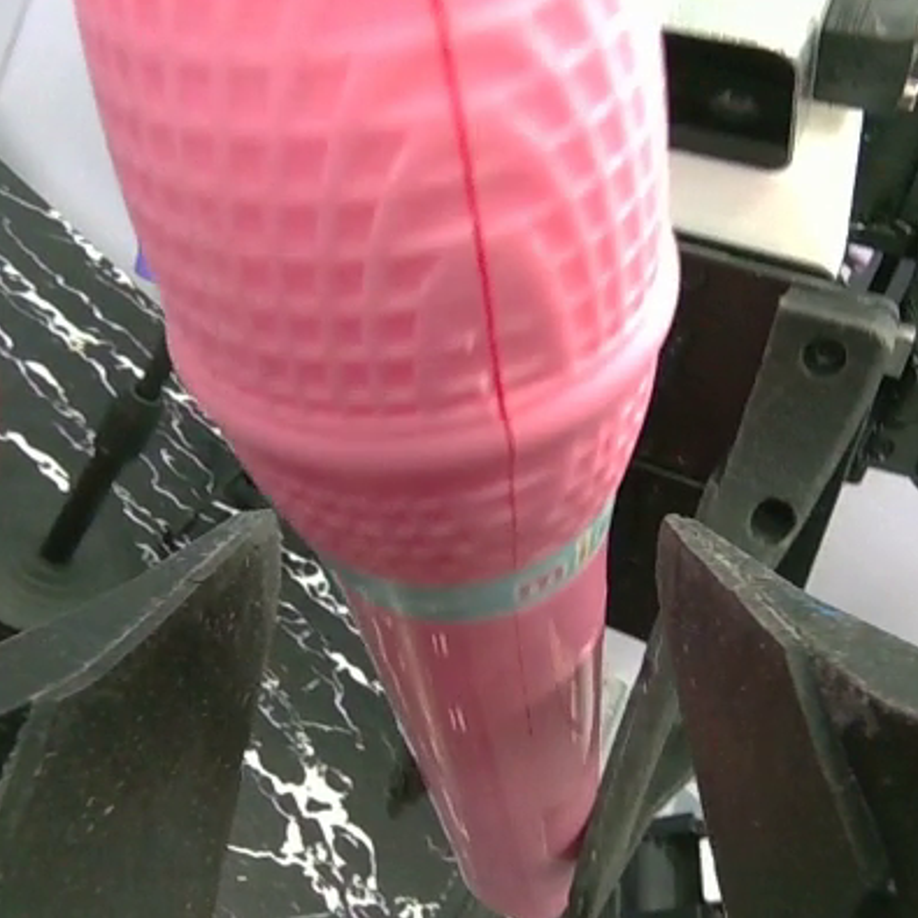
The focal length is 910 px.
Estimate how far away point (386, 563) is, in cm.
8.4
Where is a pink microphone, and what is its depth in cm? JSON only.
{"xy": [384, 108], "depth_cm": 4.9}
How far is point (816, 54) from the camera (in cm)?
16.3
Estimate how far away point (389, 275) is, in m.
0.056
